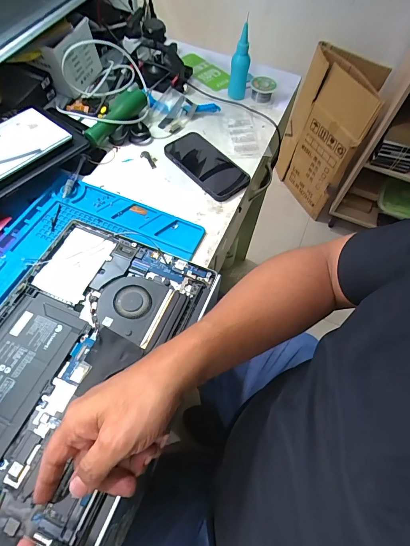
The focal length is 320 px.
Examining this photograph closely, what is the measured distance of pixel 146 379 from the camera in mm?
263

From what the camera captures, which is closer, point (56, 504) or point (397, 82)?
point (56, 504)

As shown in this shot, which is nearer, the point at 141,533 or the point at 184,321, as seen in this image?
the point at 184,321

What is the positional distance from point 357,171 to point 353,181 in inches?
2.06

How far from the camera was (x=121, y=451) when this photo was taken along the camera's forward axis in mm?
237

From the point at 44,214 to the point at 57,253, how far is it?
89 millimetres

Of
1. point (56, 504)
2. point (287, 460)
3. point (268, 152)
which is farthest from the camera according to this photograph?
point (268, 152)

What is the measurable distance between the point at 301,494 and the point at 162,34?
0.727 metres

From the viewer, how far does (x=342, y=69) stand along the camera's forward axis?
39.67 inches

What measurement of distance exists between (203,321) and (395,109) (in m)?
0.973

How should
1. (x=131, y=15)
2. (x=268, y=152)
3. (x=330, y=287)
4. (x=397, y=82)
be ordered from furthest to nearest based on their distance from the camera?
(x=397, y=82)
(x=131, y=15)
(x=268, y=152)
(x=330, y=287)

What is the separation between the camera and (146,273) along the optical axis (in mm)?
426

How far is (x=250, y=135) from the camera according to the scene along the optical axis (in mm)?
584

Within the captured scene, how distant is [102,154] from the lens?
55.6 centimetres

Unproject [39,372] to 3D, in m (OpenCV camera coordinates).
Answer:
(-0.182, 0.109, 0.352)

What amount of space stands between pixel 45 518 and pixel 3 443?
0.082 meters

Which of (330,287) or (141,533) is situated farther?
(141,533)

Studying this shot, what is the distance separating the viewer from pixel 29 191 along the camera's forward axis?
491 mm

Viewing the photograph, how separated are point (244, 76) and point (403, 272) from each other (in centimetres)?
52.3

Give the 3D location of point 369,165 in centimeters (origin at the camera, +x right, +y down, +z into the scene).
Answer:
(56.6, -37.1, 110.1)

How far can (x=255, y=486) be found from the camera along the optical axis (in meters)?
0.288

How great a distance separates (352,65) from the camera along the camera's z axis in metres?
1.007

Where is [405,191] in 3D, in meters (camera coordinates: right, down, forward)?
(0.722, -0.294, 1.152)
